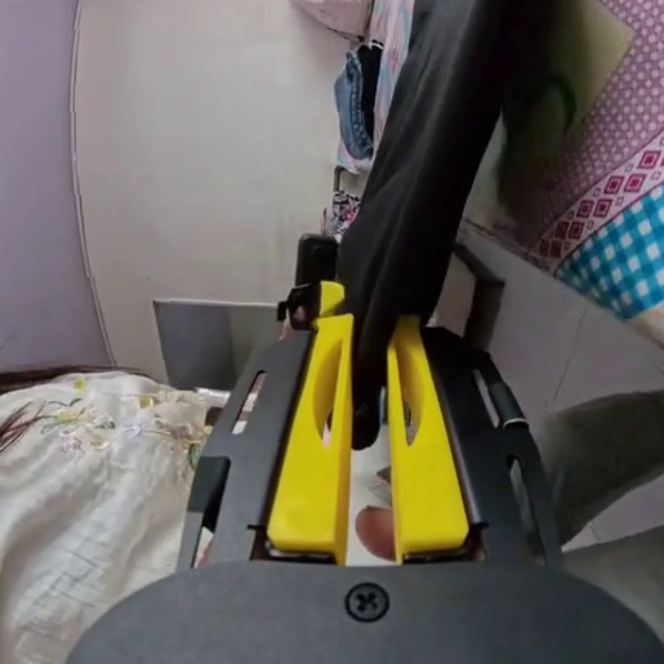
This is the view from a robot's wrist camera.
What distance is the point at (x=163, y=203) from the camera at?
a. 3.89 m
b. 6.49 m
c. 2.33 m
c.
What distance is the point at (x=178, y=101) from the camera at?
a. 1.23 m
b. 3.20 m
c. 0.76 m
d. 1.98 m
d.
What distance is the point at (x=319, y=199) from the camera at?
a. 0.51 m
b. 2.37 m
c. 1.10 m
b.
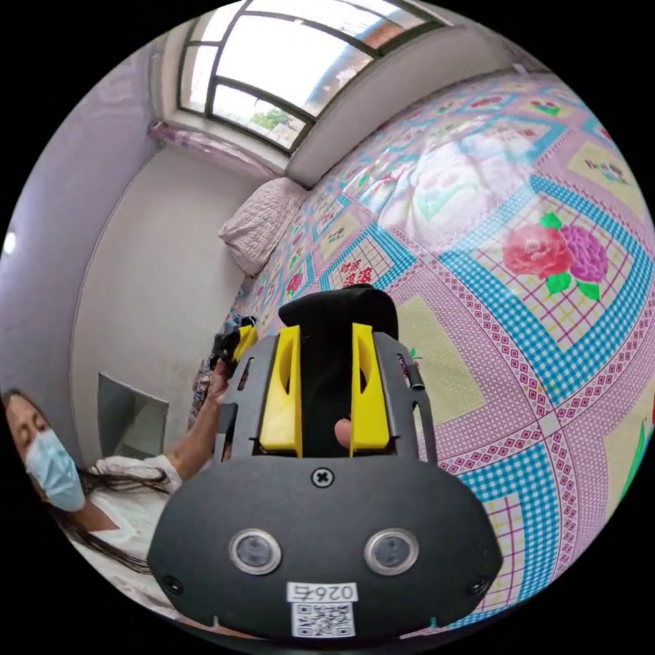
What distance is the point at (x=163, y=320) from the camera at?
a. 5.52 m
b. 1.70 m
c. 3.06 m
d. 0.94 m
b.
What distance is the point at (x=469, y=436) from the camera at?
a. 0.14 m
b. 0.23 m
a.
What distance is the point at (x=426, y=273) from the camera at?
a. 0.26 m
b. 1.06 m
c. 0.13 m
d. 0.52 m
a.
